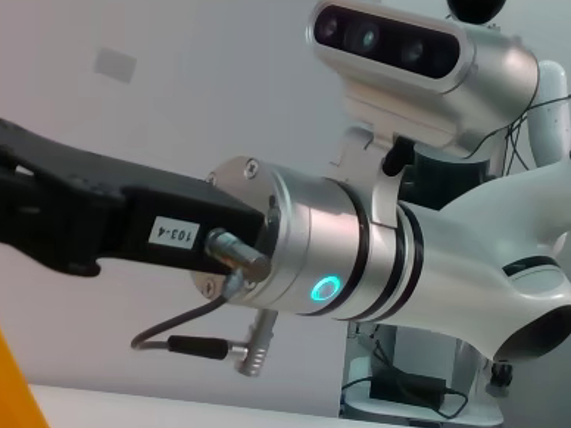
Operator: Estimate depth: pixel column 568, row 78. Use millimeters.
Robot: About 2700 millimeters.
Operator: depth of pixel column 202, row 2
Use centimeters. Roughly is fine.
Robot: About 71 centimeters.
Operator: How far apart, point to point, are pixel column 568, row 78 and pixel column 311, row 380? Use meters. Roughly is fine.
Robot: About 2.21 meters.
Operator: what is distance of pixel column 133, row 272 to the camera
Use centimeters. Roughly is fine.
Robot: About 73 centimeters.
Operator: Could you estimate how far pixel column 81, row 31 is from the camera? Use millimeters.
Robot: About 715 millimeters.
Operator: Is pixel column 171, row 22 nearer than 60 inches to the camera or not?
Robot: Yes.
